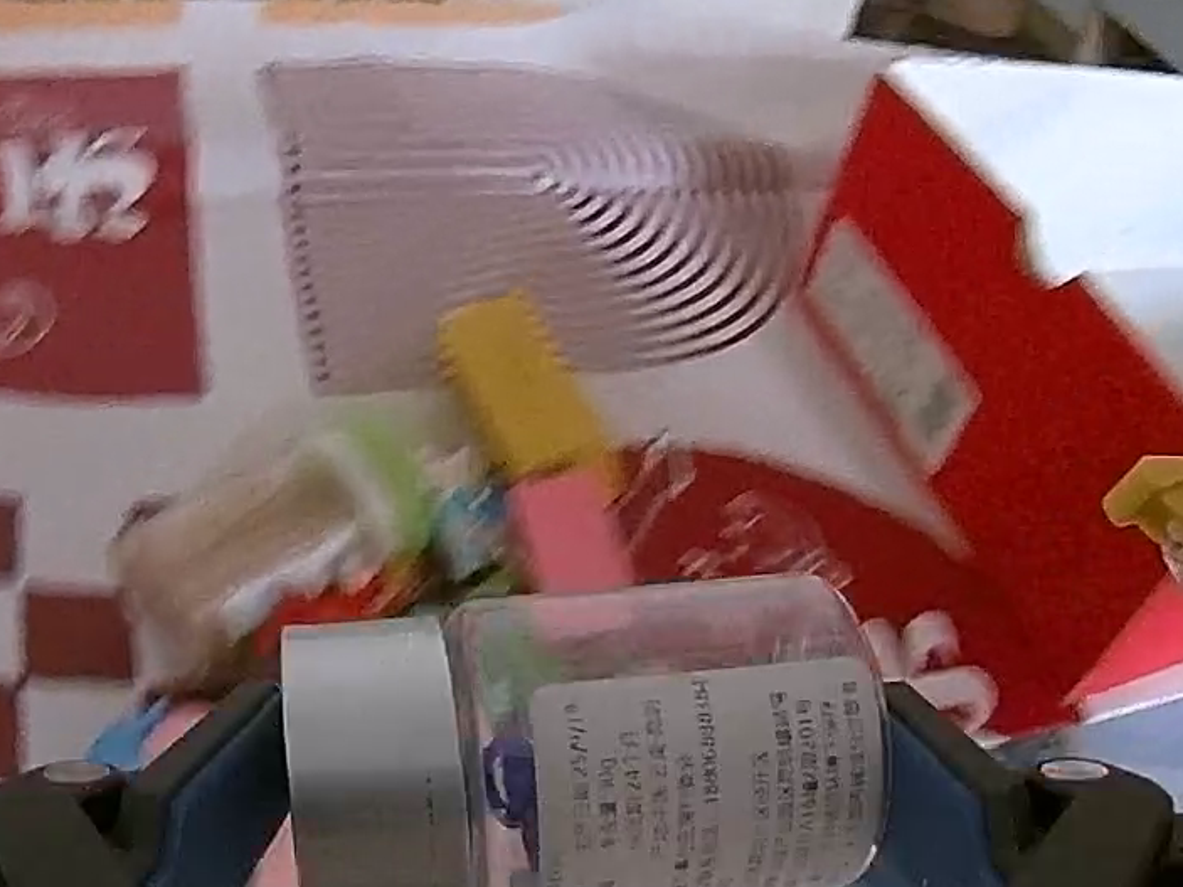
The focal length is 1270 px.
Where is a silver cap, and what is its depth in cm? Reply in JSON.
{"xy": [367, 692], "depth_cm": 12.7}
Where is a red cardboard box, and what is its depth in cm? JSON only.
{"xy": [1096, 305], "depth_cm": 35.4}
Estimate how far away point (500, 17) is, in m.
0.640
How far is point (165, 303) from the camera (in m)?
0.432
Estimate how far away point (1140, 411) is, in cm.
34.1
